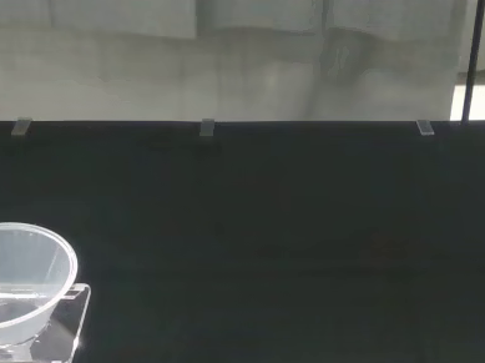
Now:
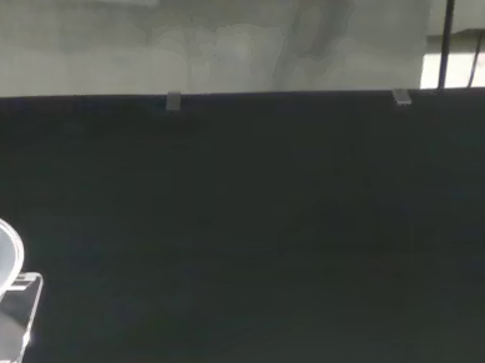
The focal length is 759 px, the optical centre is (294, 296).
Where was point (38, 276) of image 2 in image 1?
[86, 287]
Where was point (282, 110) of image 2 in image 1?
[310, 139]
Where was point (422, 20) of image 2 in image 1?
[450, 56]
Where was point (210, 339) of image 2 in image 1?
[236, 353]
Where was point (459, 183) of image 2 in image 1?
[478, 213]
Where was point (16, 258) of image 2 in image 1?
[71, 270]
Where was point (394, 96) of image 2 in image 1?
[418, 127]
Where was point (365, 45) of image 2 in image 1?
[392, 79]
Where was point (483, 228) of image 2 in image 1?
out of view
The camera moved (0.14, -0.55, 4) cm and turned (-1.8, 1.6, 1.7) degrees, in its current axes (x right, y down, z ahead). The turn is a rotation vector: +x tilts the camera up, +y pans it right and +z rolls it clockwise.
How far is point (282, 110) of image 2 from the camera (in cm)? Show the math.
Match in image 1: (310, 139)
Lens distortion: small
With the camera's turn undone = (310, 139) rotated by (1.8, -1.6, -1.7) degrees = (284, 114)
Disparity in y = 114 - 110 = 4 px, too small to triangulate
Depth by eye ≈ 97.3 cm
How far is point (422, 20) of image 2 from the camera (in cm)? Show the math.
Match in image 1: (450, 56)
Lens distortion: small
With the camera's turn undone = (450, 56) rotated by (1.8, -1.6, -1.7) degrees = (422, 27)
Disparity in y = 27 - 20 = 7 px, too small to triangulate
Depth by eye ≈ 108.1 cm
